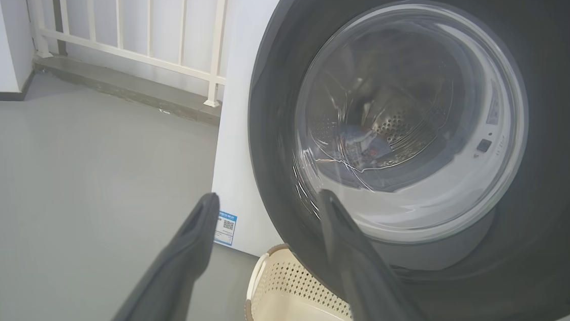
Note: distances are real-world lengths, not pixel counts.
point-to-point distance the spot at [214, 88]–the spot at [286, 119]: 89.5 cm.
Euclidean the spot at [68, 227]–the spot at [123, 281]: 23.5 cm.
3D distance between the spot at [499, 42] and the spot at [35, 44]: 187.2 cm.
distance camera to the spot at [123, 281]: 53.1 cm.
